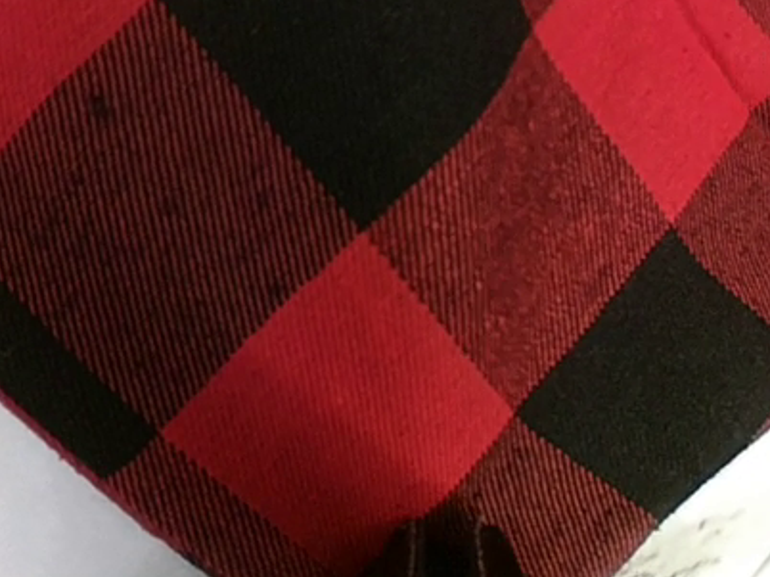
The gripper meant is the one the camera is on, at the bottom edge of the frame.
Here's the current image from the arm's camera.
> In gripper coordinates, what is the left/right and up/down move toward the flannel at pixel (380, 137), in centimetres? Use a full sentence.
The alignment correction needed for the flannel at pixel (380, 137) in the gripper's own frame is 0.9 centimetres to the left and 6.2 centimetres up.
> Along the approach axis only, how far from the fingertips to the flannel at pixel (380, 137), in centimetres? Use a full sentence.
Projected onto the approach axis, the distance from the fingertips to the flannel at pixel (380, 137) comes to 1.8 centimetres.
